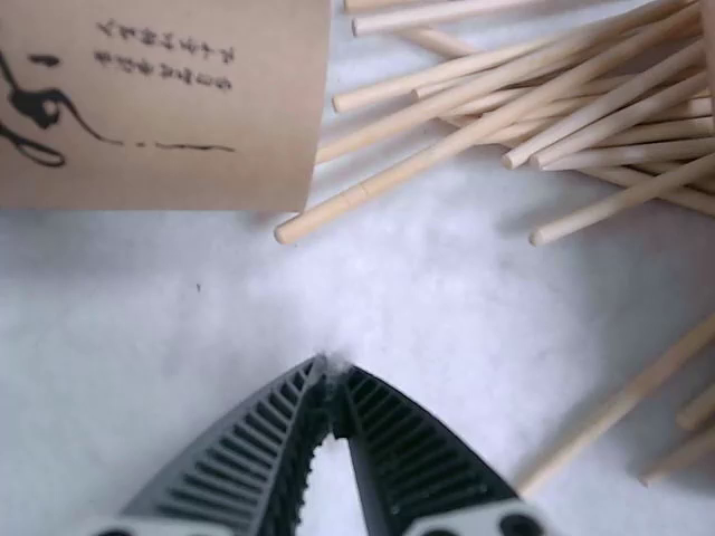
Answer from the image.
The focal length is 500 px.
Find the distance between the point at [246, 375] and the camera. [inches] Return JSON.
Answer: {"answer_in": 6.2}
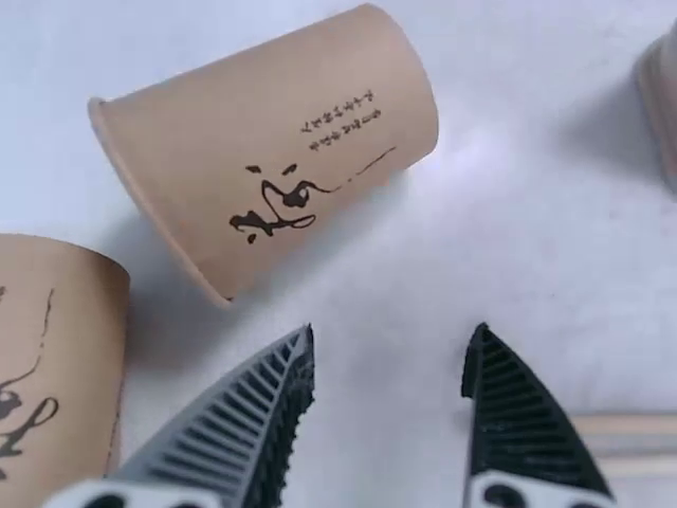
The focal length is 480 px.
Find the distance between the point at [371, 397] and the camera. [inches] Return JSON.
Answer: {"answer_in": 6.2}
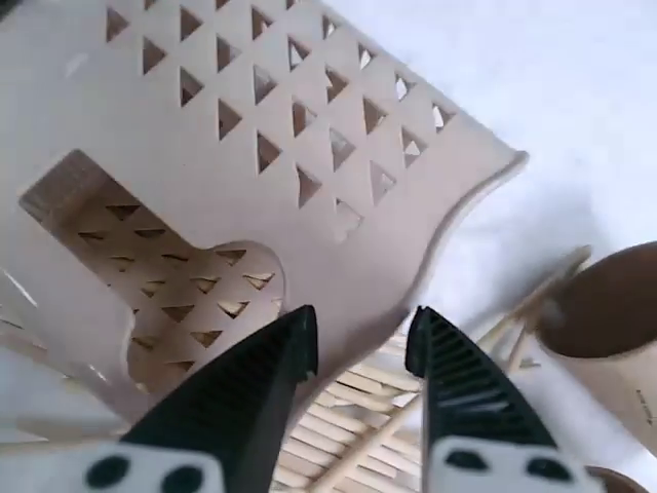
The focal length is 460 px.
Find the distance between the point at [563, 461] and the camera. [inches] Return JSON.
Answer: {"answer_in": 3.0}
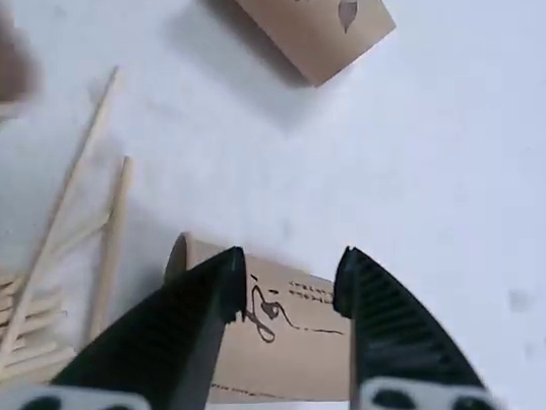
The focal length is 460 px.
Find the distance between the point at [262, 143] and the camera. [inches] Return JSON.
Answer: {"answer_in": 10.1}
